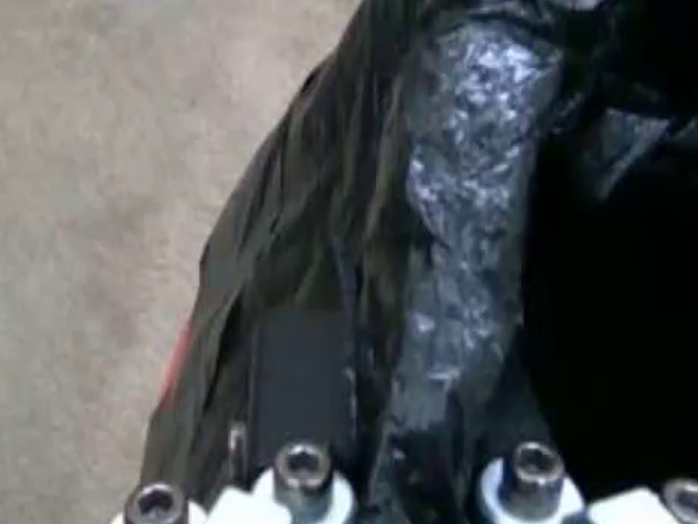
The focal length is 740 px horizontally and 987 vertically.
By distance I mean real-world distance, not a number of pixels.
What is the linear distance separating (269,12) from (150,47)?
140 millimetres

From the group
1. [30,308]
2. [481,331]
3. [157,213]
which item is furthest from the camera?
[157,213]

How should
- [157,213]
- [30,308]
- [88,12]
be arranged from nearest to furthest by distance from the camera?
[30,308] < [157,213] < [88,12]

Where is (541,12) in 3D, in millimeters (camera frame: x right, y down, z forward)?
(29, -28, 114)

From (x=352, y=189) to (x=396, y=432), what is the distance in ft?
0.13

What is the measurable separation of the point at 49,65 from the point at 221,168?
0.15m

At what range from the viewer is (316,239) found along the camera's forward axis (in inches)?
5.09

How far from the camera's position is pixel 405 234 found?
10.4cm

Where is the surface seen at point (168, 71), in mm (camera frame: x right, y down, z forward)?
(-159, -125, 644)

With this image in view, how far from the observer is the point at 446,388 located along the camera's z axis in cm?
9.6

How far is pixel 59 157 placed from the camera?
55.3cm

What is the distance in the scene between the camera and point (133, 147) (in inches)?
23.10

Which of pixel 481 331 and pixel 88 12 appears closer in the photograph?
pixel 481 331

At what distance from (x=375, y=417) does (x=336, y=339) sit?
0.01 metres

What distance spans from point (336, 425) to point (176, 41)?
0.61 meters

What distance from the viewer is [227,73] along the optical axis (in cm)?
67.4

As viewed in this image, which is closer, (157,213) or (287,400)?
(287,400)

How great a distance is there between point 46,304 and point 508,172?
0.44 meters

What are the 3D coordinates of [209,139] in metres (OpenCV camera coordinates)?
(-0.118, -0.078, 0.623)

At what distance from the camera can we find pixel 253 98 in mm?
668

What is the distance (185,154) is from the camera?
0.60 m

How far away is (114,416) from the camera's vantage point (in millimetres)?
466
